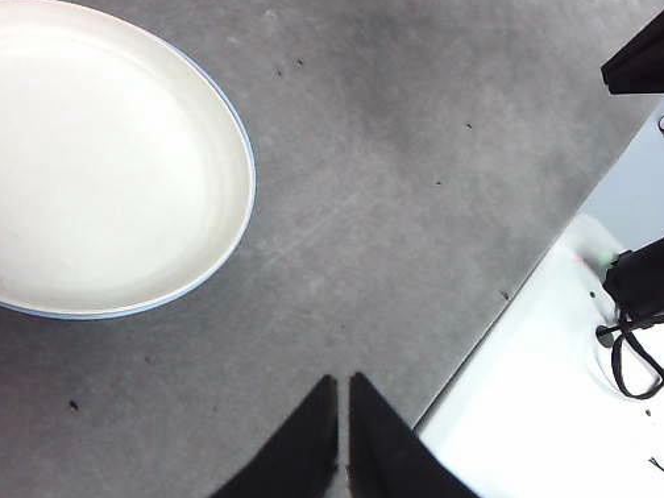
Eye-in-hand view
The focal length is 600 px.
**Is the white plate seen at (65, 156) in excess of 74 centimetres from the lens?
a) Yes
b) No**
b) No

**Relative to the camera, is pixel (9, 15) farther off than pixel (580, 403)?
a) Yes
b) No**
b) No

**Check if pixel (481, 8) is closer to camera than pixel (15, 20).
a) Yes
b) No**
b) No

**At what distance from the camera does pixel (290, 463) appear?
a) 1.8 centimetres
b) 3.9 centimetres
c) 8.6 centimetres**
c) 8.6 centimetres

**Find the depth of pixel (181, 108).
a) 18.0 centimetres
b) 37.6 centimetres
c) 78.6 centimetres
d) 8.6 centimetres**
b) 37.6 centimetres

